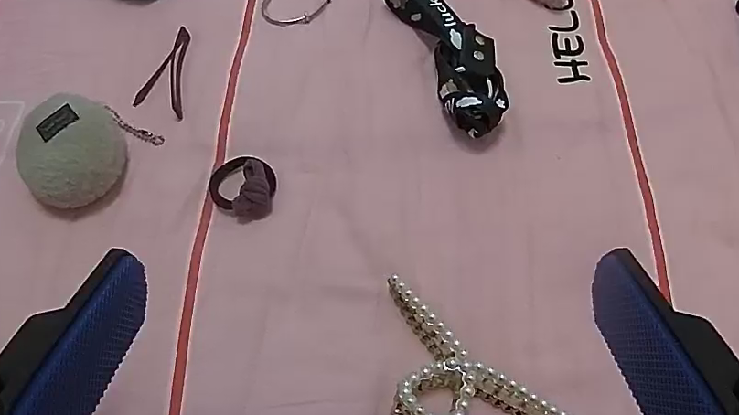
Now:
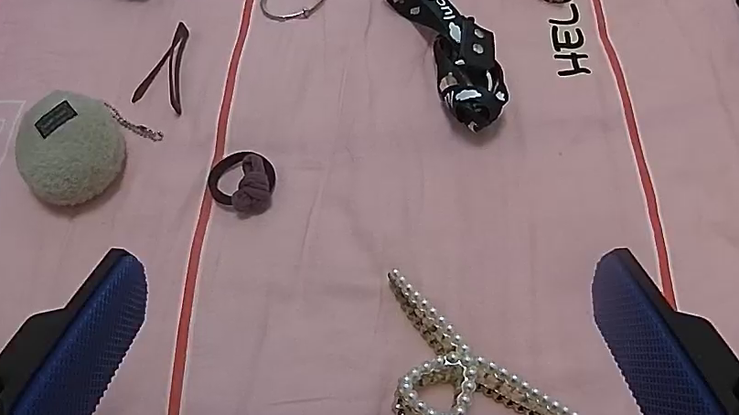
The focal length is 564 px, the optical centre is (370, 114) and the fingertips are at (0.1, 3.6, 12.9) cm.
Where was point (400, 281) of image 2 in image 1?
[399, 287]
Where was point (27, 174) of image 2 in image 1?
[26, 175]
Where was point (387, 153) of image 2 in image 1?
[385, 156]
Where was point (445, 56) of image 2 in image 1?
[446, 61]
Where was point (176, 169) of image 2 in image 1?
[176, 172]
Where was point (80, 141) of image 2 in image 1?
[80, 143]
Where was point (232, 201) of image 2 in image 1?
[233, 206]
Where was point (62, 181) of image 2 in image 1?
[62, 183]
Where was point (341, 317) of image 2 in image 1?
[339, 319]
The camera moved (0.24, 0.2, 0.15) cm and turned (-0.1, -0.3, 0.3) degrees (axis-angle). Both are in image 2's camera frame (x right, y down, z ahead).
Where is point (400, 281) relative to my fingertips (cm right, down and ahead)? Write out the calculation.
Same point in image 1: (399, 287)
Lens distortion: small
Corrected for the turn = (399, 287) rotated by (0.1, 0.3, -0.3) degrees = (403, 286)
Parallax in y = 286 - 281 = 5 px, too small to triangulate
Depth by eye: about 26.5 cm
Right of the camera: about 1.4 cm
Down from the camera: about 8.1 cm
Offset = (right, down, depth) - fingertips = (1.4, 8.1, 26.5) - (0.1, 3.6, 12.9) = (1.3, 4.5, 13.6) cm
Would the fingertips close on that exact spot? no
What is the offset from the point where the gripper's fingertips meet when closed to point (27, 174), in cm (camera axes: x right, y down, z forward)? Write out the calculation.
Same point in image 1: (26, 175)
Lens distortion: too large to triangulate
Depth by eye: about 28.1 cm
Right of the camera: about -19.8 cm
Down from the camera: about 3.5 cm
Offset = (right, down, depth) - fingertips = (-19.8, 3.5, 28.1) - (0.1, 3.6, 12.9) = (-19.9, -0.1, 15.2) cm
Would the fingertips close on that exact spot? no
